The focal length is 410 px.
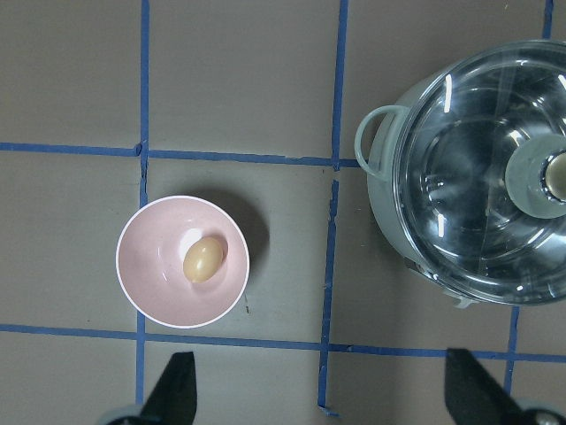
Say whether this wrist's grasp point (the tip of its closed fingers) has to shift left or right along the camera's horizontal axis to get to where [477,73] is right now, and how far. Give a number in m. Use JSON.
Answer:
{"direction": "right", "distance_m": 0.163}

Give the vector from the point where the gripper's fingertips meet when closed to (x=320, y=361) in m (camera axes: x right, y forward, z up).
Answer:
(0.034, 0.376, -0.135)

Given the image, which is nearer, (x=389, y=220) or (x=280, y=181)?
(x=389, y=220)

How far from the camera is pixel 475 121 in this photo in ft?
1.498

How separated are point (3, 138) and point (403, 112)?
0.487m

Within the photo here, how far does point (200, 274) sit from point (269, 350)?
0.141 meters

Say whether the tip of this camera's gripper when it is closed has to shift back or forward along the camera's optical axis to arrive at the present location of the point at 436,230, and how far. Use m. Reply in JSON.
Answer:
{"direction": "forward", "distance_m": 0.303}

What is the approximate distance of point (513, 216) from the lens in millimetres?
465

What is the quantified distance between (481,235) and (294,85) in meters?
0.282

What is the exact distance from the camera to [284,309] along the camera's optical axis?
530 millimetres

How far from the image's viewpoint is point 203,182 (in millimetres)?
518

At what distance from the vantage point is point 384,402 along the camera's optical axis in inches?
21.23

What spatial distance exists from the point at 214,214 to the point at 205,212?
12 millimetres

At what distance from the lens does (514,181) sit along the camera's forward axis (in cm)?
34.5

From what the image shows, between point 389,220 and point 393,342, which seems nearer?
point 389,220

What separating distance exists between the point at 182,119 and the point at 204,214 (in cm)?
12.1

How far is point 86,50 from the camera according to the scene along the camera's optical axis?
19.86 inches

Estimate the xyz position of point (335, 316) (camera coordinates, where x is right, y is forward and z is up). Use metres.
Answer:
(0.065, 0.529, -0.132)

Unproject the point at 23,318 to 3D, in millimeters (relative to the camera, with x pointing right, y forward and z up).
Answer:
(-346, 541, -138)

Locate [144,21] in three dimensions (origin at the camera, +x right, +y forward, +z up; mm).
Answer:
(-172, 499, 234)

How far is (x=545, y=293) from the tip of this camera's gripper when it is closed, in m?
0.334

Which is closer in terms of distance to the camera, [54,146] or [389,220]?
[389,220]

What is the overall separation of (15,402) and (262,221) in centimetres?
41.8

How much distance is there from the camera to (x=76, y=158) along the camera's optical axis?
518 mm

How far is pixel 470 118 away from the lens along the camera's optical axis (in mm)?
455
